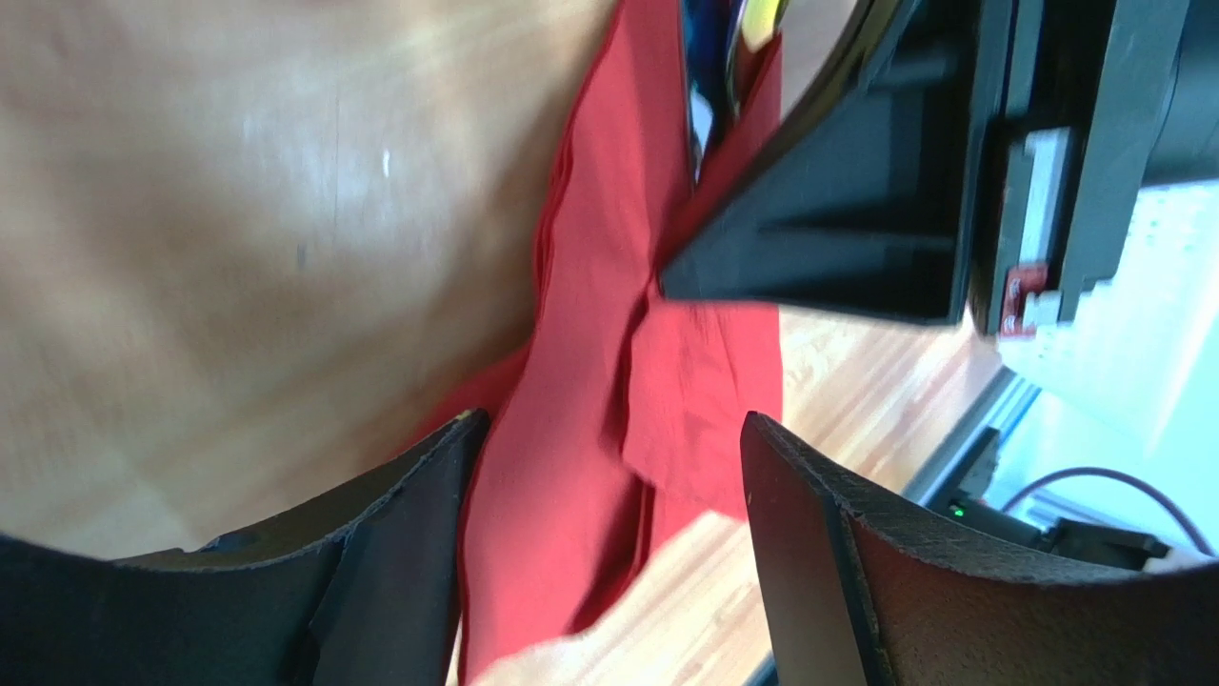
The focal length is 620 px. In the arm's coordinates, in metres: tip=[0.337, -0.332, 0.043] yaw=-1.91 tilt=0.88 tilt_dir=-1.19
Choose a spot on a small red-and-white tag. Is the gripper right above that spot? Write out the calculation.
Small red-and-white tag: pixel (1023, 279)
Where the gripper would land: (550, 393)
Error right in the picture ≈ 0.062 m
Error up in the picture ≈ 0.038 m
Picture right, in the arm's axes = (cos(yaw), sin(yaw)) = (cos(-1.91), sin(-1.91)) = (-0.333, -0.943)
Picture up, in the arm's axes = (-sin(yaw), cos(yaw)) = (0.943, -0.333)
Move = error right × picture right + error up × picture up = 0.062 × (-0.333, -0.943) + 0.038 × (0.943, -0.333) = (0.015, -0.071) m
New position = tip + move = (0.337, -0.332) + (0.015, -0.071) = (0.352, -0.403) m
Distance to move = √(0.015² + (-0.071)²) = 0.073 m
Lined up (within 0.02 m)? 0.073 ≥ 0.02, so no
